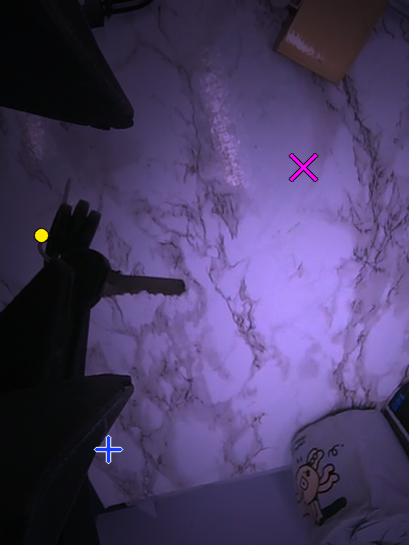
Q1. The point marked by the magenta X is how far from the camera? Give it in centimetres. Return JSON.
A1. {"estimate_cm": 35.7}

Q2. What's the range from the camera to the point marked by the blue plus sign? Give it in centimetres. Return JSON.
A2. {"estimate_cm": 48.1}

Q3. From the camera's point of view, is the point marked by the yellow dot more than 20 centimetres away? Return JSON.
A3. {"estimate": true}

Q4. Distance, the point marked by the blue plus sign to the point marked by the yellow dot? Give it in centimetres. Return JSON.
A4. {"estimate_cm": 24.9}

